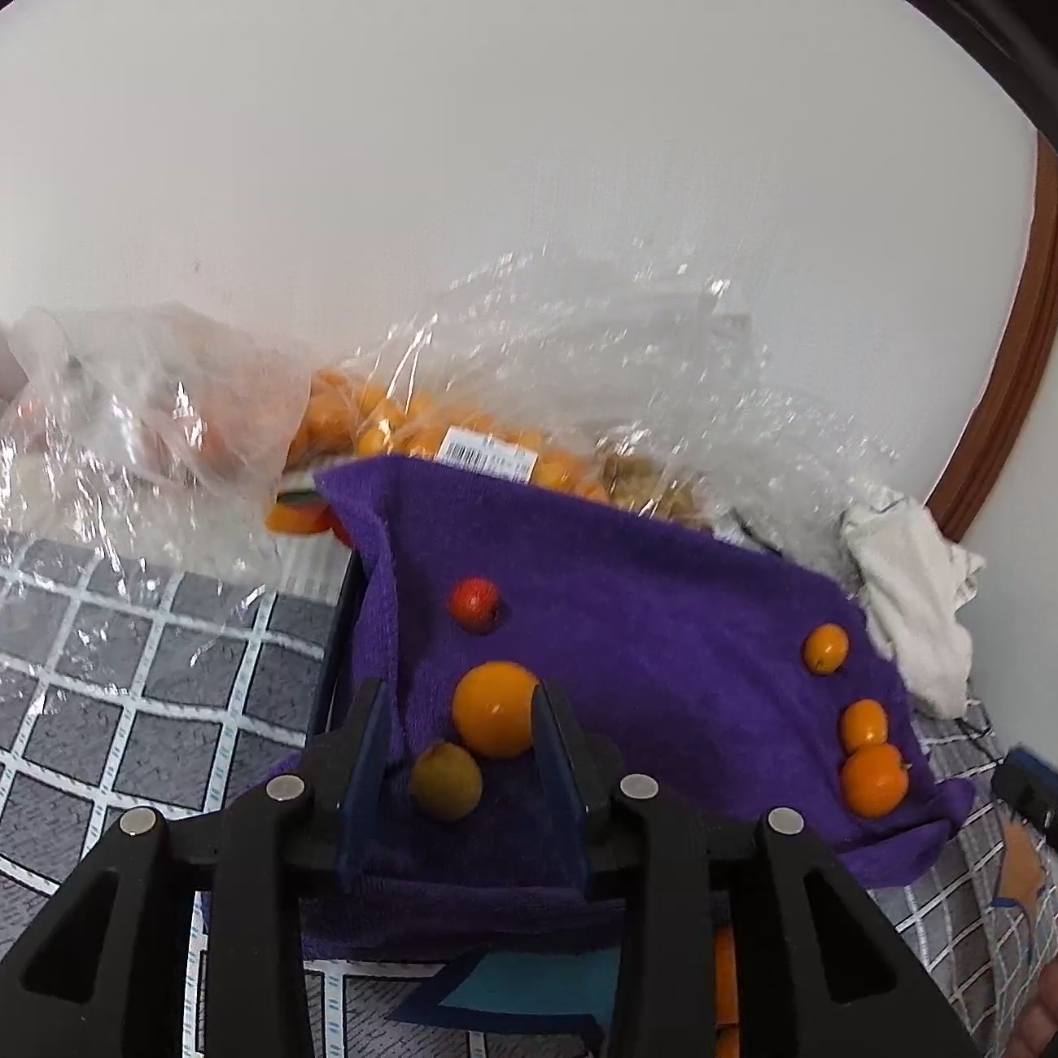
[INFO] the small red round fruit at (474, 605) vs the dull yellow-green round fruit at (444, 780) closest: the dull yellow-green round fruit
[INFO] the small red round fruit at (474, 605) grasp width: 21mm
[INFO] Distance (the fuzzy purple towel at (631, 620), the small red round fruit at (474, 605)): 97mm
